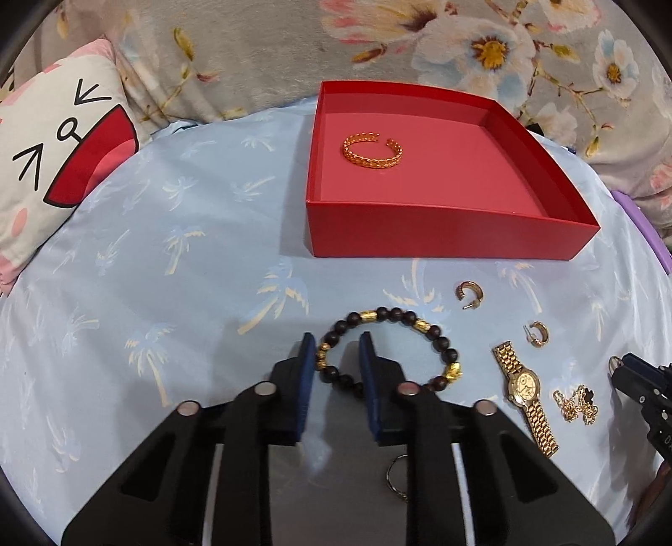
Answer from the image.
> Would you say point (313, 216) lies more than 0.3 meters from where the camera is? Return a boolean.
false
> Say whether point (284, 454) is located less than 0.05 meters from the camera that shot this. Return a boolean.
false
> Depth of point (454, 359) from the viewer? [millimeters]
Depth: 118 millimeters.
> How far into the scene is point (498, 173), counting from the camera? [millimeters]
Approximately 229 millimeters.
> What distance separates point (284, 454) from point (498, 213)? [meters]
Just about 0.170 meters.
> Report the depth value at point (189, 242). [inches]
It's roughly 6.9 inches from the lens.
